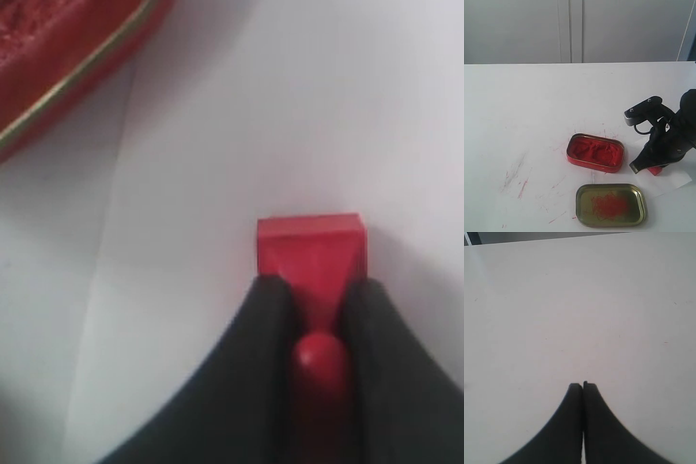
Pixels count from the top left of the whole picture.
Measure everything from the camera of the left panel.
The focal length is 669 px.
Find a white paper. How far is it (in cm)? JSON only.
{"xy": [449, 112], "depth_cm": 15.4}
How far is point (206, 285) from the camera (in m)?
0.15
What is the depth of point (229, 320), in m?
0.15
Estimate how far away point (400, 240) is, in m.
0.15
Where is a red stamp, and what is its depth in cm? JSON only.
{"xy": [312, 252], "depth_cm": 11.8}
